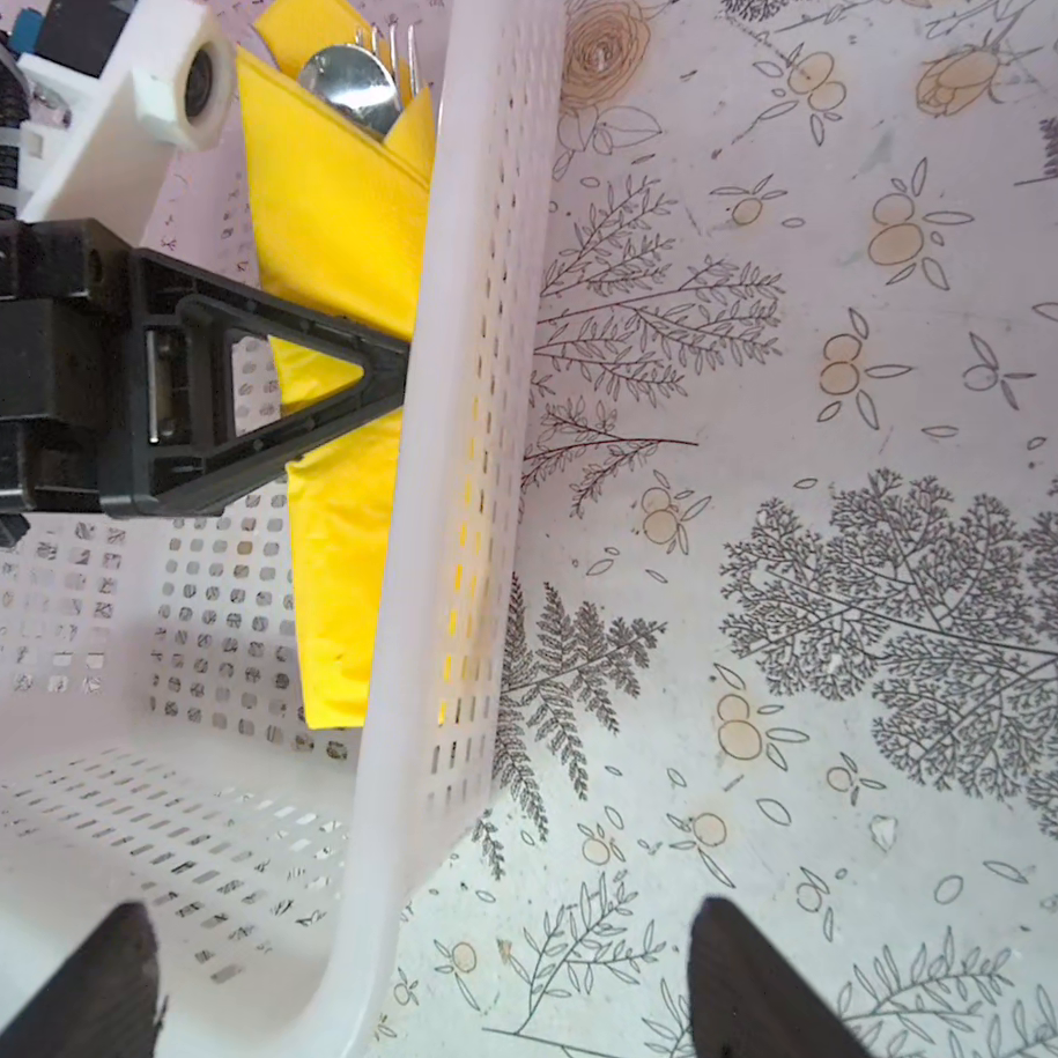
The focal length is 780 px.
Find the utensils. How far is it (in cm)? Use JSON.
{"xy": [357, 87], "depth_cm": 23.1}
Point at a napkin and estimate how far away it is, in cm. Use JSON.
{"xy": [346, 501], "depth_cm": 22.2}
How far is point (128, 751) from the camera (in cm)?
32.7
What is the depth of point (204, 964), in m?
0.185
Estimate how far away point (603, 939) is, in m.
0.221
